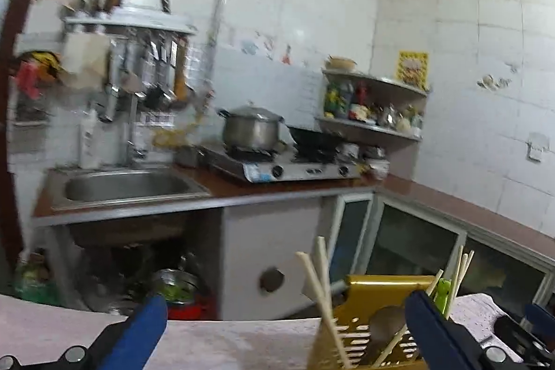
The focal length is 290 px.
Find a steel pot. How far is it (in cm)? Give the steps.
Position in the image: (249, 126)
Opposite edges: (224, 125), (279, 130)
Apparent size = √((279 − 224)² + (130 − 125)²) = 55 px
Physical size ≈ 22.8 cm
Depth = focal length × physical size / apparent size = 290 × 22.8 / 55 = 120.2 cm
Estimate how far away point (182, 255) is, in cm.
126.1
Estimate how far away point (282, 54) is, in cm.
151.6
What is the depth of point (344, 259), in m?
1.566
